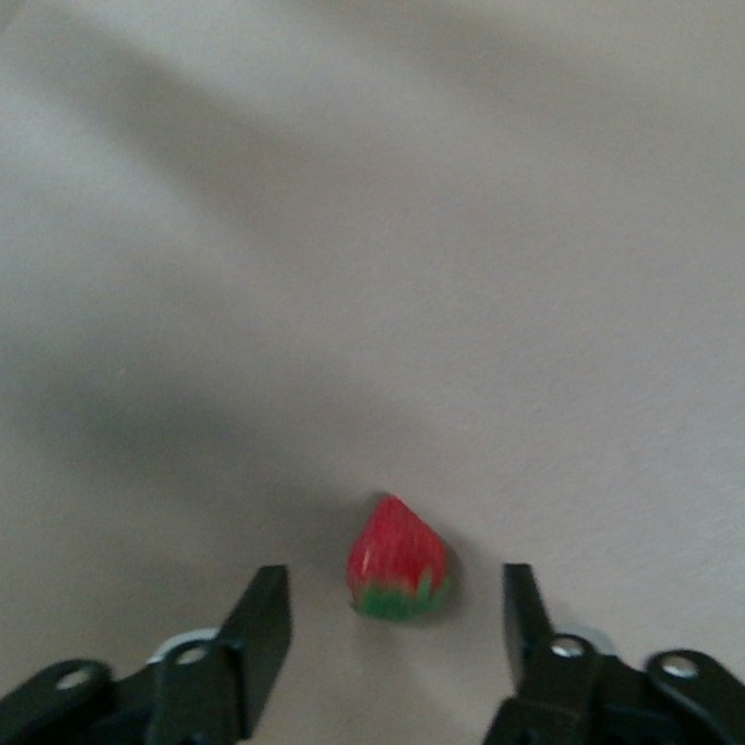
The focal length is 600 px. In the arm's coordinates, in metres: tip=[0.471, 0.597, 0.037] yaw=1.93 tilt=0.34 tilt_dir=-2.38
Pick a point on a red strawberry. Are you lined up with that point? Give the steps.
Red strawberry: pixel (398, 573)
Going straight down, the gripper lands at: (412, 579)
Offset right in the image ~ -0.005 m
Offset up in the image ~ 0.002 m
Image right, in the arm's axes = (cos(yaw), sin(yaw)) = (cos(1.93), sin(1.93)) = (-0.352, 0.936)
Image up, in the arm's axes = (-sin(yaw), cos(yaw)) = (-0.936, -0.352)
Move = offset right * image right + offset up * image up = -0.005 * (-0.352, 0.936) + 0.002 * (-0.936, -0.352) = (0.000, -0.005) m
Goal = tip + move = (0.471, 0.597) + (0.000, -0.005) = (0.471, 0.592) m
Distance to move = sqrt(0.000**2 + (-0.005)**2) = 0.005 m
Lined up (within 0.02 m)? 0.005 < 0.02, so yes
